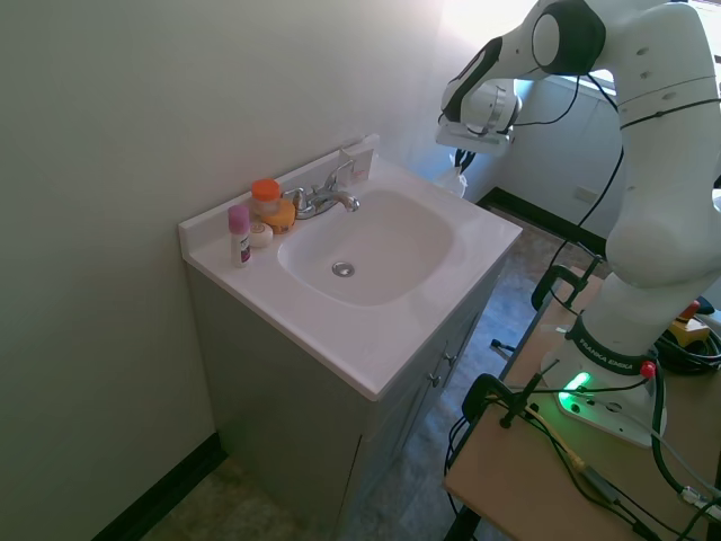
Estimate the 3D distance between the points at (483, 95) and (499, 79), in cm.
11.4
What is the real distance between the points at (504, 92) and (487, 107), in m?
0.052
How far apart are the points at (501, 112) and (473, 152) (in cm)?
23.3
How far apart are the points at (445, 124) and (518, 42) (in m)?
0.363
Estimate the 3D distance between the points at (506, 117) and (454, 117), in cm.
11.8
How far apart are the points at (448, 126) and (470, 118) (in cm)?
16.6
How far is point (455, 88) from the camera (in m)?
0.997
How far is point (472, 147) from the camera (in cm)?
121.7
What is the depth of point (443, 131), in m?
1.192
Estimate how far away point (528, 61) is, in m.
0.817
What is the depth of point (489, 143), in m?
1.203
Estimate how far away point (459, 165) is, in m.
1.276
